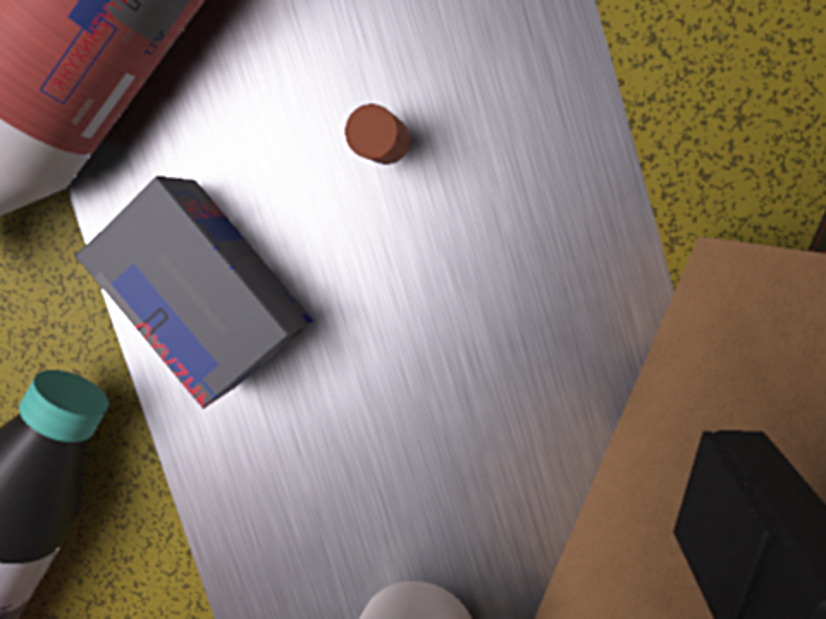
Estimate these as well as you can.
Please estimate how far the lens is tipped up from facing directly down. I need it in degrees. 11
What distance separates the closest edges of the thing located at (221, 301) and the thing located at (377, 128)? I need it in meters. 0.06
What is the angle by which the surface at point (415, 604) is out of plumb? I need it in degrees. 7
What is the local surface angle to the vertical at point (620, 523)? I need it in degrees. 0
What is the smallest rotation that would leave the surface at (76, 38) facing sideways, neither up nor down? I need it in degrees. 48
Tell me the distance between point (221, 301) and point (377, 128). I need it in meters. 0.08
